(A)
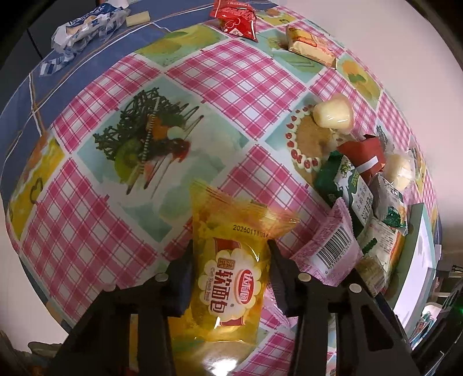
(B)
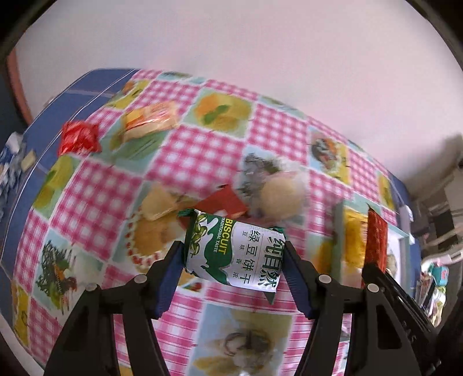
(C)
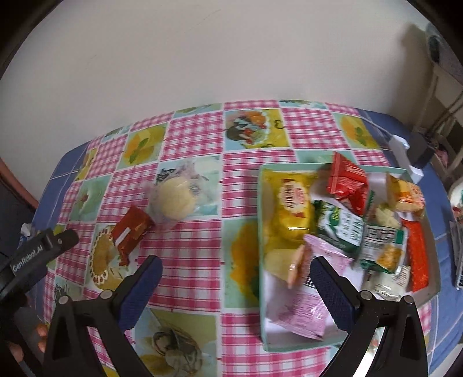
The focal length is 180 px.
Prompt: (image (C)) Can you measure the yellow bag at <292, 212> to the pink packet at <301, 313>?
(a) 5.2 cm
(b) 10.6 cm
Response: b

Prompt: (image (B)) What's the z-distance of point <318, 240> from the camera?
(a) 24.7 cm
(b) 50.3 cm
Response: a

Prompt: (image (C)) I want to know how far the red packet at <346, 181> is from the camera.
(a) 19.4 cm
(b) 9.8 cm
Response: a

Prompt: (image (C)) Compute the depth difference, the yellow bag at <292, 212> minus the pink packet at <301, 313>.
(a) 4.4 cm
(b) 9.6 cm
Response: a

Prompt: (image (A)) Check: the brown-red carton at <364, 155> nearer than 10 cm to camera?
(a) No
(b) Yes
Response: a

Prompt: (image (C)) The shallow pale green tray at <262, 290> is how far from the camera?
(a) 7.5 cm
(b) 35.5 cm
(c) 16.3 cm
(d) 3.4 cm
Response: c

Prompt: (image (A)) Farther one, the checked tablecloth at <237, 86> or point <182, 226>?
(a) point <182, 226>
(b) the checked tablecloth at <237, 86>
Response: b

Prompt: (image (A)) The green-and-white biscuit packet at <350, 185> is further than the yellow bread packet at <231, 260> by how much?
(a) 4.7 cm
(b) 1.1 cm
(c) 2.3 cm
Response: a

